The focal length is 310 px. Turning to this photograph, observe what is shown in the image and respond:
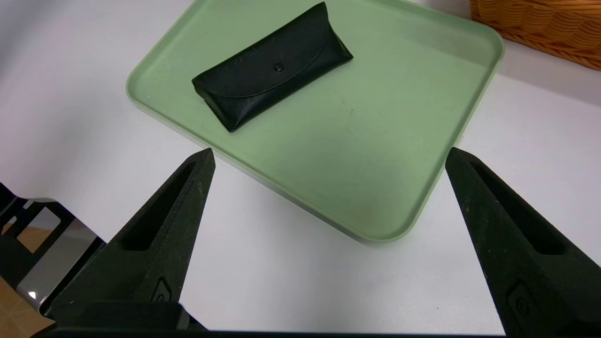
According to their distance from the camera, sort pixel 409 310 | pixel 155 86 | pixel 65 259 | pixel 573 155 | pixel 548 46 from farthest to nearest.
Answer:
pixel 65 259 > pixel 155 86 > pixel 548 46 > pixel 573 155 > pixel 409 310

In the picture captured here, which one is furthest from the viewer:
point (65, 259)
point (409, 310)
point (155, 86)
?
point (65, 259)

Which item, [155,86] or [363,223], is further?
[155,86]

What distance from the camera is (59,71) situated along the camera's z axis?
1.413 feet

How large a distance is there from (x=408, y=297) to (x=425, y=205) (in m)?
0.084

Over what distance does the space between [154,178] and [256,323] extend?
194mm

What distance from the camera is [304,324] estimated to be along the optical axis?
0.266m

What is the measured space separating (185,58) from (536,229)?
0.416 metres

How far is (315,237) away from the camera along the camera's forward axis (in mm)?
291

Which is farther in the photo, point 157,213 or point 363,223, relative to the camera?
point 363,223

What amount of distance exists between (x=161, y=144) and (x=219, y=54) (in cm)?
13.6

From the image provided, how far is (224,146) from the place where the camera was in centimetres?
34.0

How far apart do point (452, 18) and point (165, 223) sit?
15.10 inches

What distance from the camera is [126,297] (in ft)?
0.198

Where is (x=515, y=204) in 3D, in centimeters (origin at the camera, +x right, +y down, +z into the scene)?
(5.9, 0.9, 8.4)

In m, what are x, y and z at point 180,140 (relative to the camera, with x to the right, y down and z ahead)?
(-0.144, -0.036, 0.356)

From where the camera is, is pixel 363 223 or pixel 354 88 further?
pixel 354 88

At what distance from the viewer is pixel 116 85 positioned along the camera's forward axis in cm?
40.3

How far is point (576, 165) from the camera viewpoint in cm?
27.5

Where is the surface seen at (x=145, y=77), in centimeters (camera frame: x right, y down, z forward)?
(-20.6, -12.2, 39.7)

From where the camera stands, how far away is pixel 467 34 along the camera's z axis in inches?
13.37

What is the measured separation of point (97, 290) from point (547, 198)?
1.093 feet

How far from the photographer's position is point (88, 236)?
1.470 feet
